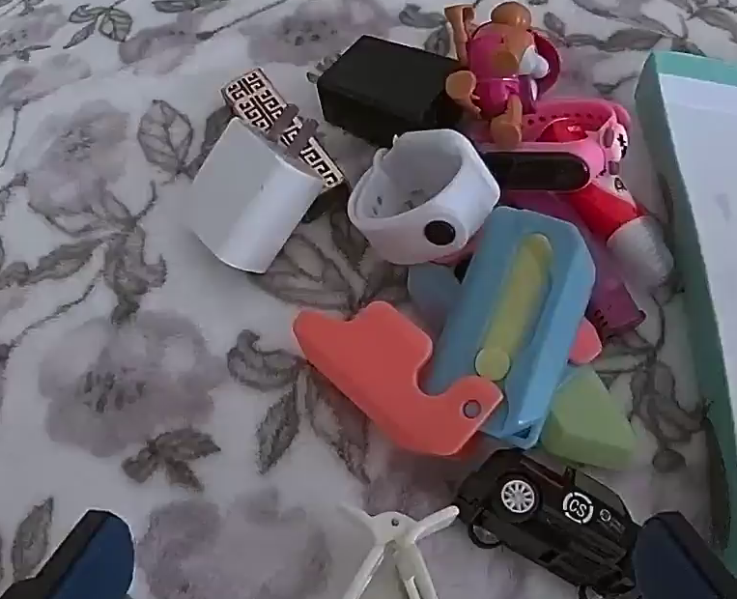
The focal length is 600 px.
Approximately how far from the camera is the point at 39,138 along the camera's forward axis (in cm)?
27.1

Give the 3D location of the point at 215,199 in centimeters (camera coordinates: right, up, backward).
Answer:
(-5.6, 3.7, -21.0)

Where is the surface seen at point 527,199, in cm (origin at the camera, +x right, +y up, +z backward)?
(6.3, 4.0, -22.7)

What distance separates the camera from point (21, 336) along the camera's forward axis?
0.727 ft

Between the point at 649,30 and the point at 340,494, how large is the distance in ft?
0.950

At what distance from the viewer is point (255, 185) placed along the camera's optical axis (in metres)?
0.201

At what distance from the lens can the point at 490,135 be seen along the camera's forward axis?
0.715 ft

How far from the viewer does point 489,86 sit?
0.216m

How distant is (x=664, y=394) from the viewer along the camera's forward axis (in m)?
0.198

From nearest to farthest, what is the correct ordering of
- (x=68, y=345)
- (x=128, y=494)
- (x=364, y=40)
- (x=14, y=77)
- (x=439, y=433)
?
(x=439, y=433) < (x=128, y=494) < (x=68, y=345) < (x=364, y=40) < (x=14, y=77)

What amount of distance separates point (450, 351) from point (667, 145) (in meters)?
0.129

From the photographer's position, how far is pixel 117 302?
0.226m

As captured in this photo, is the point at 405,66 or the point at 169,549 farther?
the point at 405,66

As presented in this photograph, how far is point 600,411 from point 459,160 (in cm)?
9.6

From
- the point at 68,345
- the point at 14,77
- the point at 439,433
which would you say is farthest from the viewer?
the point at 14,77

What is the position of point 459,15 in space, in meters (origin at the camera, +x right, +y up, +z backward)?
(0.035, 0.114, -0.216)

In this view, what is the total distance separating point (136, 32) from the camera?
30.3 centimetres

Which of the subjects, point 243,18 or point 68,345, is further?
point 243,18

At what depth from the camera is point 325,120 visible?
25.9cm

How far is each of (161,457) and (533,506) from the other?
0.128m

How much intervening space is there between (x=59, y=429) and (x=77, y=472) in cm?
2.0

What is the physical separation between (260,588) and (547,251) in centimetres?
14.3

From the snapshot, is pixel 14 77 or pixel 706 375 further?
pixel 14 77
